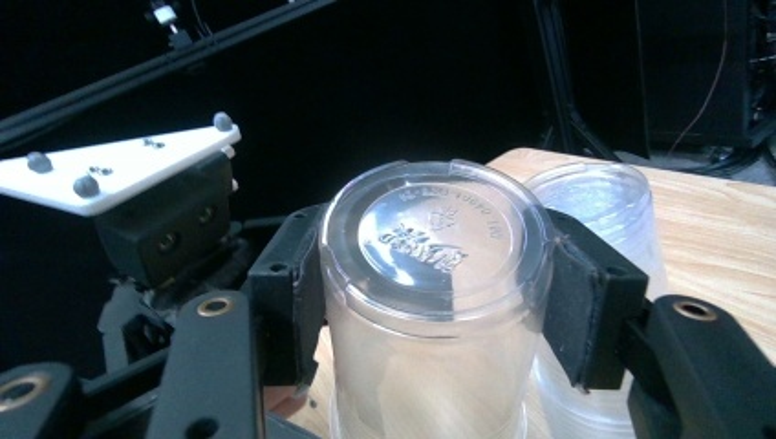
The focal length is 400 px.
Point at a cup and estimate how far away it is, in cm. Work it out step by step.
Location: (434, 238)
Edges: (326, 299), (544, 299)
Apparent size = 544 − 326 = 218 px
True size ≈ 4.5 cm
Depth = focal length × true size / apparent size = 400 × 4.5 / 218 = 8.3 cm
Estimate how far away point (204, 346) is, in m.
0.057
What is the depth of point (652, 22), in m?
1.269
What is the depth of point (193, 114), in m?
0.956
